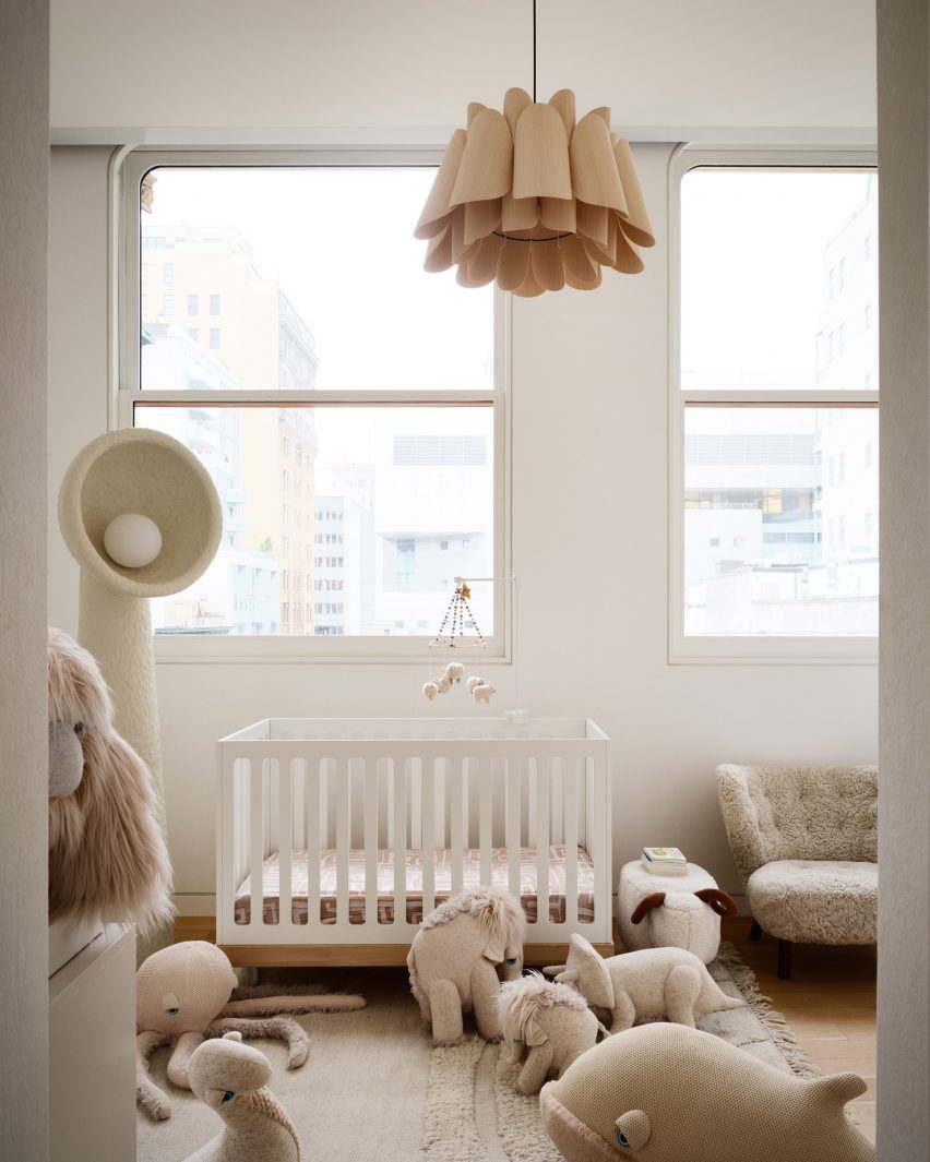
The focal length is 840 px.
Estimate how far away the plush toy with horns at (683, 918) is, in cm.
225.0
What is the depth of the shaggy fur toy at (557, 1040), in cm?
176.9
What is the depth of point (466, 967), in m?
2.025
